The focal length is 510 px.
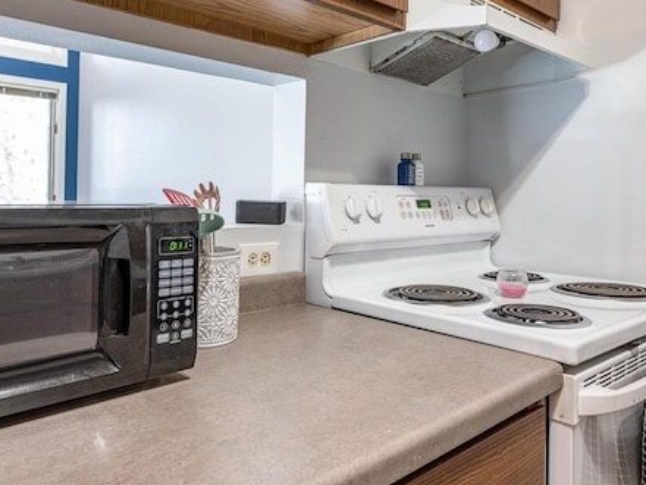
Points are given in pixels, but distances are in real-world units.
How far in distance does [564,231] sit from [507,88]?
552 mm

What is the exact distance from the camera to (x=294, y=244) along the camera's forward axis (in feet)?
4.59

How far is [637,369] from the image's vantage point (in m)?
1.12

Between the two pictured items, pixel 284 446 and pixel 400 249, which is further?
pixel 400 249

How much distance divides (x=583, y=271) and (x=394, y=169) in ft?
2.31

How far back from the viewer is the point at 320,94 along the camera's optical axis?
4.72 feet

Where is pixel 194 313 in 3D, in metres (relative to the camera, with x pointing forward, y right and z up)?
(0.80, -0.21, -0.11)

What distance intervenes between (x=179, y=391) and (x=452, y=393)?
41 cm

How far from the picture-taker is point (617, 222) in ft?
5.45

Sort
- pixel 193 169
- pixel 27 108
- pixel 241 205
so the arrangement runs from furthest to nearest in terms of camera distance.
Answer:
pixel 27 108 → pixel 193 169 → pixel 241 205

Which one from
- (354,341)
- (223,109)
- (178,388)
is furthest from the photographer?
(223,109)

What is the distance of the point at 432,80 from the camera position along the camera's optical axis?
1.76 metres

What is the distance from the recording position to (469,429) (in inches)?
28.6

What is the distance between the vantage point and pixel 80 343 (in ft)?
2.27

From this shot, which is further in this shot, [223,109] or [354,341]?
[223,109]

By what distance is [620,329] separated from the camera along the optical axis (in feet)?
3.44

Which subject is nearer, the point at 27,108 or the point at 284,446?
the point at 284,446

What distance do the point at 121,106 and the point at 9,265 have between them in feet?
10.5

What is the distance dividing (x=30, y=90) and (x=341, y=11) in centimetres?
358

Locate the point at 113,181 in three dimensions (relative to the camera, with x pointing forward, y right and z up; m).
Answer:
(3.59, -1.53, 0.45)

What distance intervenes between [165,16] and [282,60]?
1.15ft

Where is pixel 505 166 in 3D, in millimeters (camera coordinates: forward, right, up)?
(1925, 671, 283)

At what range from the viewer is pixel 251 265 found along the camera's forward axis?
1.31 meters
